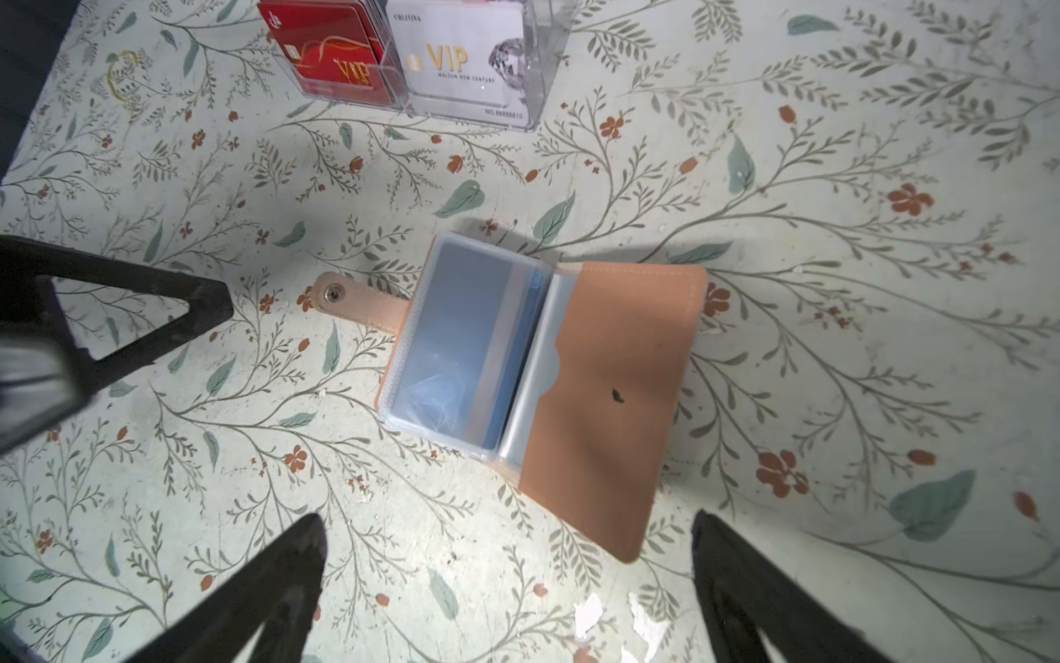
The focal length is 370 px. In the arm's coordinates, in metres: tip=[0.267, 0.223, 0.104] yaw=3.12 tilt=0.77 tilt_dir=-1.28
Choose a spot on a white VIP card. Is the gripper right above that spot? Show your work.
White VIP card: at (458, 42)
Spot straight below the gripper: (551, 492)
Gap right in the image ~ -0.042 m
Gap up in the image ~ 0.216 m
Image right, in the arm's axes = (cos(yaw), sin(yaw)) = (cos(3.12), sin(3.12)) = (-1.000, 0.022)
Image up, in the arm's axes = (-sin(yaw), cos(yaw)) = (-0.022, -1.000)
Move = gap right * image right + gap up * image up = -0.042 * (-1.000, 0.022) + 0.216 * (-0.022, -1.000) = (0.037, -0.217) m
New position = tip + move = (0.267, 0.223) + (0.037, -0.217) = (0.304, 0.006) m
Distance to move = sqrt(0.037**2 + (-0.217)**2) = 0.220 m
Lined up (within 0.02 m)? 0.220 >= 0.02, so no
